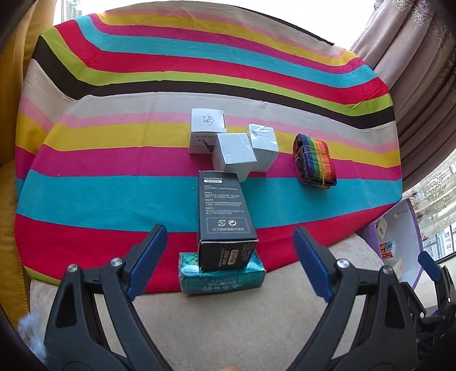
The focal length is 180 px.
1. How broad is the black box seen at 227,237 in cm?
3.6
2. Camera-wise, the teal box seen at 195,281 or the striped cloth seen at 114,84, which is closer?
teal box
